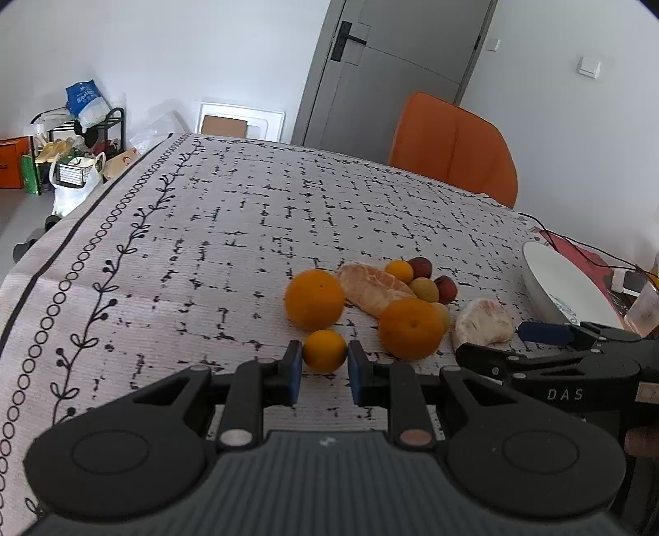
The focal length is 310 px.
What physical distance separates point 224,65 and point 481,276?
156.9cm

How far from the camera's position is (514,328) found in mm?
254

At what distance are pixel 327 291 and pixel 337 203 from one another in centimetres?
17.6

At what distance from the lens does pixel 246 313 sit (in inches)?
7.38

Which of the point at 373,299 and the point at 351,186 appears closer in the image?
the point at 373,299

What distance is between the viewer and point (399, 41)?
1.226 meters

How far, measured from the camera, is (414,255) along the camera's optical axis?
0.292 meters

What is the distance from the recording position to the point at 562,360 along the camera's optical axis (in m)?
0.132

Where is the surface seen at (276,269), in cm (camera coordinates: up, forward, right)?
(0.4, 22.4, -3.7)

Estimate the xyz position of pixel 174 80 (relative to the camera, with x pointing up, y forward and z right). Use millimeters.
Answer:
(1024, 1222, -800)

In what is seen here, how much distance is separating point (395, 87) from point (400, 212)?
143.2 centimetres

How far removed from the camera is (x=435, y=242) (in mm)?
324

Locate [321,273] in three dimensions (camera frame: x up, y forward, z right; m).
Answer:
(0.001, 0.190, -0.004)

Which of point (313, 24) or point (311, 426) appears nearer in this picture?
point (311, 426)

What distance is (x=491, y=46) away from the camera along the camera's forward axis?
114.2 cm

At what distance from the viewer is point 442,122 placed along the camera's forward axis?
27.78 inches

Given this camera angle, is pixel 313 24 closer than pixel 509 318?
No

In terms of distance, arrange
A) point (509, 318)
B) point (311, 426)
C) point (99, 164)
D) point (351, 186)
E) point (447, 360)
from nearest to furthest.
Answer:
1. point (311, 426)
2. point (447, 360)
3. point (509, 318)
4. point (351, 186)
5. point (99, 164)

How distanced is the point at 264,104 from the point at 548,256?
4.954 ft

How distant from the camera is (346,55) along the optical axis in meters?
1.268

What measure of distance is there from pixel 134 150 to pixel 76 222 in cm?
146.7

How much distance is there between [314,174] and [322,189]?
0.045 meters

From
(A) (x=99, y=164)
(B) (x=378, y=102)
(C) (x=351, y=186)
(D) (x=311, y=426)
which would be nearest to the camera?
(D) (x=311, y=426)
